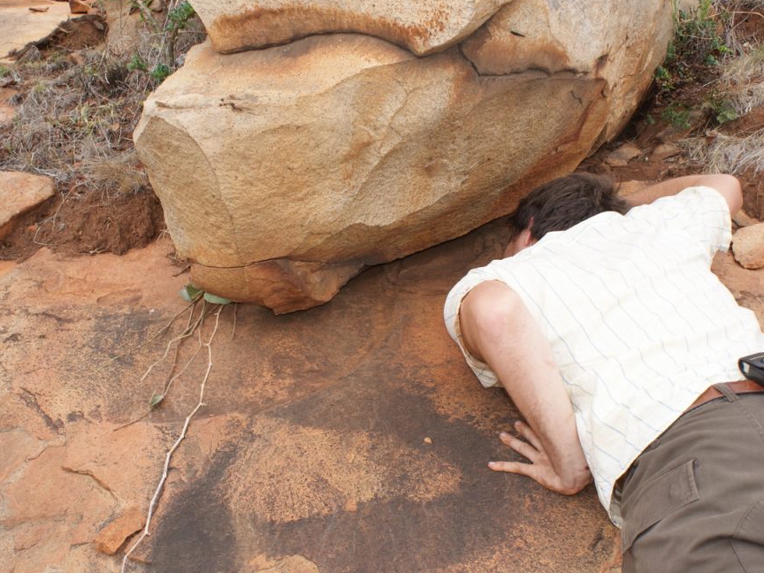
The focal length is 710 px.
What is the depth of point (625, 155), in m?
3.520
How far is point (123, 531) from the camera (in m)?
1.967
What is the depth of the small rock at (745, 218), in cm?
310.5
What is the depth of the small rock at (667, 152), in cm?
347.5
